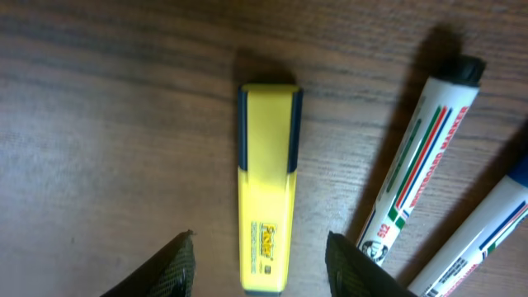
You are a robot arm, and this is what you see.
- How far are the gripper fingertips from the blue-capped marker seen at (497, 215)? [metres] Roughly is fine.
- 0.10 m
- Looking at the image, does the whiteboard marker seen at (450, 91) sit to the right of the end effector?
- Yes
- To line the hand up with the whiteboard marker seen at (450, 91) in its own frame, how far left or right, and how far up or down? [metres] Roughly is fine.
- Right: 0.06 m and up: 0.05 m
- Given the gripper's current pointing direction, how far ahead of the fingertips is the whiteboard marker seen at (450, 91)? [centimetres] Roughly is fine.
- 2 cm
